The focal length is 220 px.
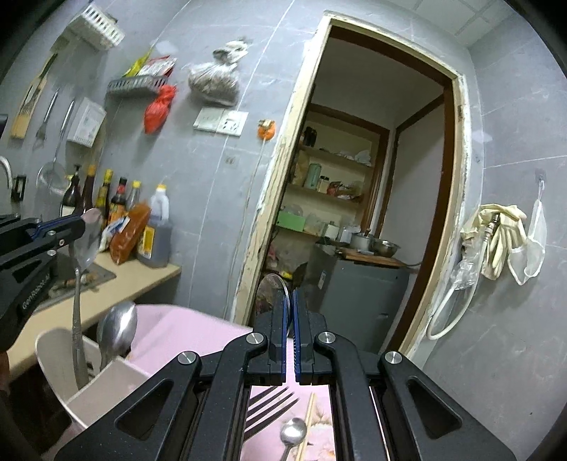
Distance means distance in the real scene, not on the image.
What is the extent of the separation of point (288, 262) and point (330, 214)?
23.75 inches

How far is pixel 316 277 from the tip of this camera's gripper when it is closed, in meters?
1.17

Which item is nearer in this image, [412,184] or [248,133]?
[248,133]

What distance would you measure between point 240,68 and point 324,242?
148.7cm

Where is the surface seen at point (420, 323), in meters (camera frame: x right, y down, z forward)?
(0.549, 0.341, 0.714)

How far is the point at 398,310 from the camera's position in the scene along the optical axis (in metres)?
1.12

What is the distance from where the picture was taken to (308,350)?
0.242 feet

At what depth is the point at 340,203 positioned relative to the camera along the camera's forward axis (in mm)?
2028

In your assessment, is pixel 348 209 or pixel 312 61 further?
pixel 348 209

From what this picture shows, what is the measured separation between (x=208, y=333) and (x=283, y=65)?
0.84 m

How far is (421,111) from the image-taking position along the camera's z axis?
3.989 ft

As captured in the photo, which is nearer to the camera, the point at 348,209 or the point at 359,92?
the point at 359,92

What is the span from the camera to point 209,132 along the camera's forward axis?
2.059 ft

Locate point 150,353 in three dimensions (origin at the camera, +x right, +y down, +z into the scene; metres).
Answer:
(-0.206, 0.174, 0.253)

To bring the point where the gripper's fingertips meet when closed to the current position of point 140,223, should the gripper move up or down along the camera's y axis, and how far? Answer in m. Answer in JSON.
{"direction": "up", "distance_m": 0.083}

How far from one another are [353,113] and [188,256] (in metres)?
1.95

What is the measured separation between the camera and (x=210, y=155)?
0.64 metres

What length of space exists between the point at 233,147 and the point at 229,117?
10.9 centimetres

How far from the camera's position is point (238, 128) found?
0.62m

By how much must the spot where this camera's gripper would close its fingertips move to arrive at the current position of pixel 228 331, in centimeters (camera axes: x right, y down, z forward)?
(-10.7, 13.4, 24.2)

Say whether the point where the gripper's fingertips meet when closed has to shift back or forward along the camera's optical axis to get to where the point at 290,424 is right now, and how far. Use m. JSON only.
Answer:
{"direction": "forward", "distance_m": 0.092}

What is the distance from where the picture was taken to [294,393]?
29.1 cm

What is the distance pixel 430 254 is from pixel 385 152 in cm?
140.3

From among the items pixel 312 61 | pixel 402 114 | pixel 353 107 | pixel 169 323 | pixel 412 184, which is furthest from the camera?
pixel 353 107

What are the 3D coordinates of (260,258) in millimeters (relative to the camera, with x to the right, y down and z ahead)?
(-82, 64, 724)

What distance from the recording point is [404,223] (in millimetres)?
1354

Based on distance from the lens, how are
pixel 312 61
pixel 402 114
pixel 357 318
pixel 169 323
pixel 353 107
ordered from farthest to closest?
pixel 353 107, pixel 402 114, pixel 357 318, pixel 312 61, pixel 169 323
